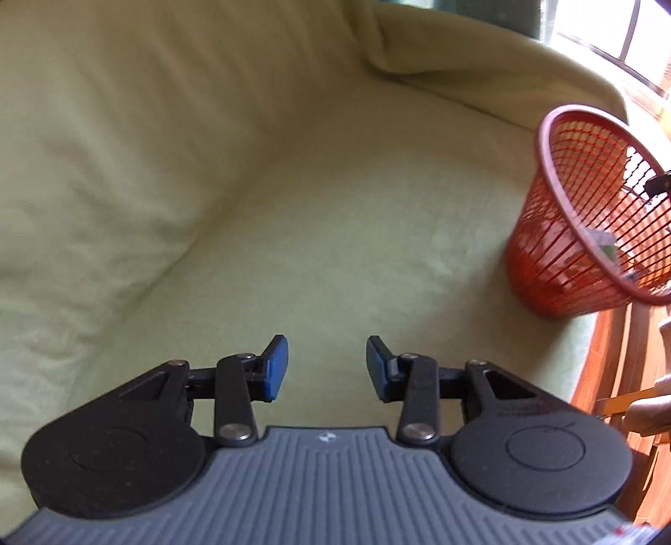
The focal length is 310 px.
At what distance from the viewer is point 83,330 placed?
0.986ft

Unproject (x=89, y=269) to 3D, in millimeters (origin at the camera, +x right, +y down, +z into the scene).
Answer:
(-271, -3, 271)

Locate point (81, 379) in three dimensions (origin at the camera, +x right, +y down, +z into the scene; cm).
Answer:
(-38.1, 16.2, 33.8)

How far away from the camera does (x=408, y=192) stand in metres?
0.383

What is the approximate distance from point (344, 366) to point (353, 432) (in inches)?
9.88

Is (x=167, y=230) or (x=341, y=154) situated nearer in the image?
(x=167, y=230)

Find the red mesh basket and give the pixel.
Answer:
(587,218)

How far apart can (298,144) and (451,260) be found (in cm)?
28.3

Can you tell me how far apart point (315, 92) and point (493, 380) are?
1.690ft

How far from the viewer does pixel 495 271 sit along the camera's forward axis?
323mm

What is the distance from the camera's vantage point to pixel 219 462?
0.051m

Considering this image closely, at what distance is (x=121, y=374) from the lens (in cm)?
33.4

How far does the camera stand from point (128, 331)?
35.8 cm

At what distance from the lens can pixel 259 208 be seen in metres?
0.405

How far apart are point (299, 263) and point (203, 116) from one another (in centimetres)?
21.4

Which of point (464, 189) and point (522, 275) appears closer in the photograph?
point (522, 275)

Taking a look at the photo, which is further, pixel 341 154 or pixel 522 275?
pixel 341 154

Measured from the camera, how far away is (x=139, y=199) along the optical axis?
0.954 ft
